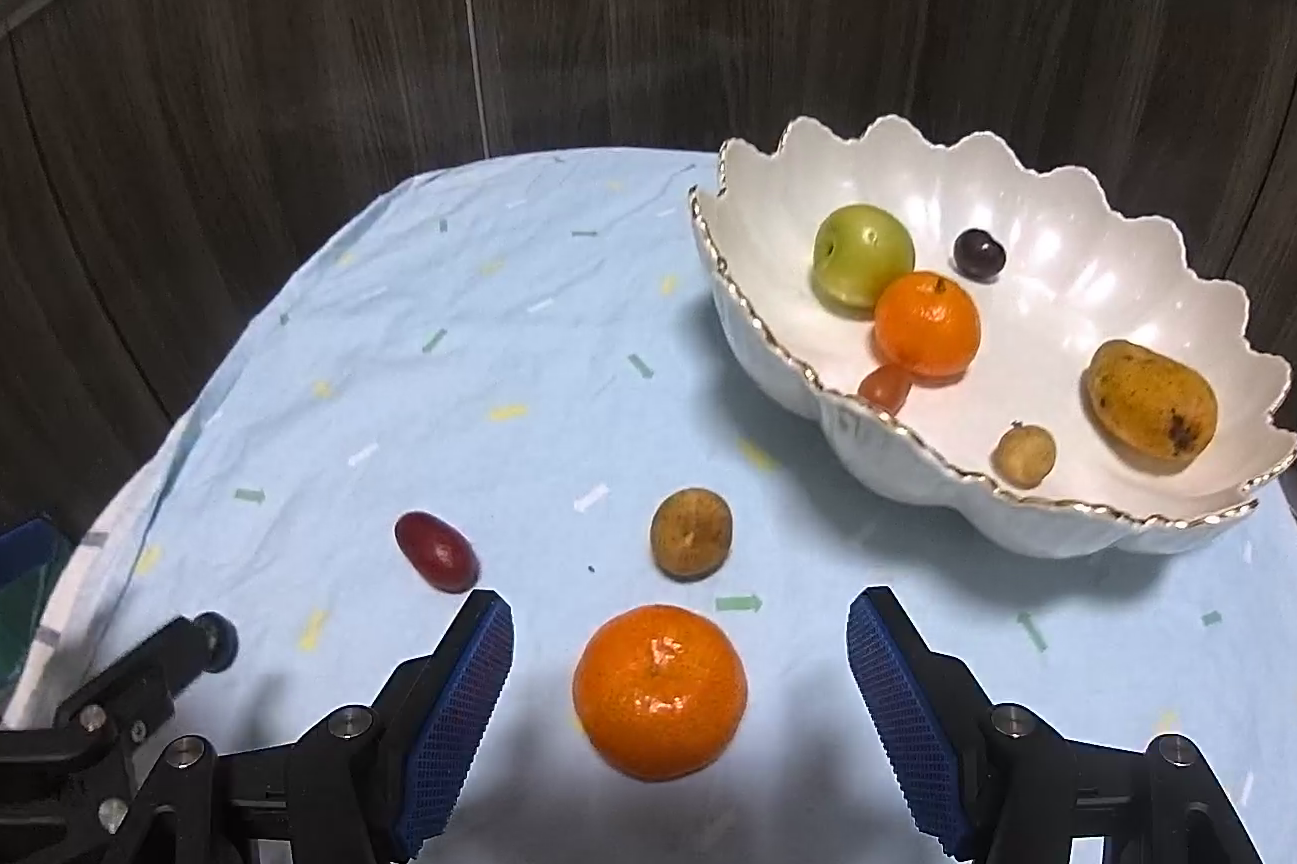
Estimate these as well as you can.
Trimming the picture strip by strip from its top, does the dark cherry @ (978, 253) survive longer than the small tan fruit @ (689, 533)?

no

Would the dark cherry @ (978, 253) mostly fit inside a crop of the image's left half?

no

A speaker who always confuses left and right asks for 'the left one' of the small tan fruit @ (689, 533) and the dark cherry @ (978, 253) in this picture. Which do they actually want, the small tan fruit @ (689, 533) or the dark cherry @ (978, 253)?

the dark cherry

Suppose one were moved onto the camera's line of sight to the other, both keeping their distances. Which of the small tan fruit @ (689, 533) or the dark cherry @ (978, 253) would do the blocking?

the small tan fruit

